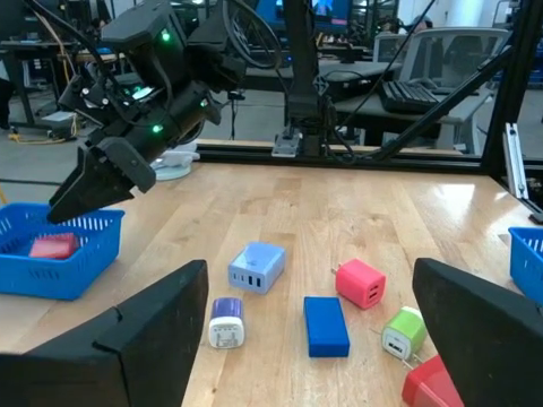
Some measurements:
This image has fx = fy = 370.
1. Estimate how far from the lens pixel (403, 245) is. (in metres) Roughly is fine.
Its depth is about 0.48 m.
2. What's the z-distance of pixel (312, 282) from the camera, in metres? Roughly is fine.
It's roughly 0.41 m from the lens.
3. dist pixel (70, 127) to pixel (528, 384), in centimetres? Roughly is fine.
Roughly 425 cm in a straight line.
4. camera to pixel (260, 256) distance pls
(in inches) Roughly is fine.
I'd estimate 16 in.
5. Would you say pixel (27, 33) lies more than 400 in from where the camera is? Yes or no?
no
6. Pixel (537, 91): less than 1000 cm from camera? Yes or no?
yes
